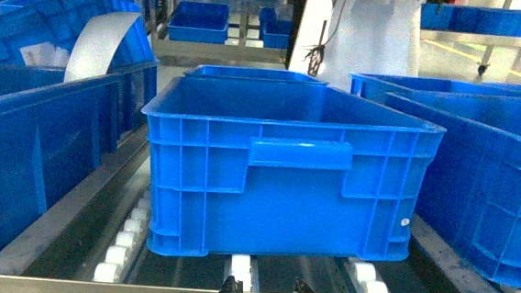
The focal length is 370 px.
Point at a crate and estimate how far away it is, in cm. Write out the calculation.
Pixel: (267, 166)
Edges: (151, 165), (423, 171)
Apparent span = sqrt((423 - 151)**2 + (171 - 165)**2) = 272 px
Physical span ~ 29.7 cm
Distance = focal length * physical span / apparent span = 370 * 29.7 / 272 = 40.4 cm
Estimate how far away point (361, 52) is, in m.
1.223
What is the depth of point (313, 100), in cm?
78.7
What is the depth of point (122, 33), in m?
0.699
